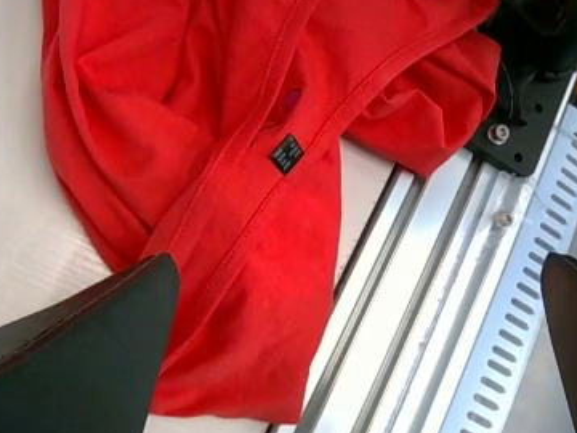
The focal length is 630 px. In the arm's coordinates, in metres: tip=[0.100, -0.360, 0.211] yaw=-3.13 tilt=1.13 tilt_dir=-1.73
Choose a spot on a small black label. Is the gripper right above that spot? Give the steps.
Small black label: pixel (284, 153)
Where the gripper would land: (246, 301)
Error right in the image: about 0.013 m
Error up in the image: about 0.070 m
Image right, in the arm's axes = (cos(yaw), sin(yaw)) = (cos(-3.13), sin(-3.13)) = (-1.000, -0.012)
Image up, in the arm's axes = (-sin(yaw), cos(yaw)) = (0.012, -1.000)
Move = error right * image right + error up * image up = 0.013 * (-1.000, -0.012) + 0.070 * (0.012, -1.000) = (-0.012, -0.070) m
Goal = tip + move = (0.100, -0.360) + (-0.012, -0.070) = (0.088, -0.430) m
Length of the move = sqrt((-0.012)^2 + (-0.070)^2) = 0.071 m
Lined up (within 0.02 m)? 0.071 >= 0.02, so no
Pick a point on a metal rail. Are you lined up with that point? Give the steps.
Metal rail: pixel (457, 331)
Where the gripper would land: (246, 301)
Error right in the image: about 0.133 m
Error up in the image: about -0.015 m
Image right, in the arm's axes = (cos(yaw), sin(yaw)) = (cos(-3.13), sin(-3.13)) = (-1.000, -0.012)
Image up, in the arm's axes = (-sin(yaw), cos(yaw)) = (0.012, -1.000)
Move = error right * image right + error up * image up = 0.133 * (-1.000, -0.012) + (-0.015) * (0.012, -1.000) = (-0.133, 0.013) m
Goal = tip + move = (0.100, -0.360) + (-0.133, 0.013) = (-0.033, -0.347) m
Length of the move = sqrt((-0.133)^2 + 0.013^2) = 0.134 m
Lined up (within 0.02 m)? 0.134 >= 0.02, so no
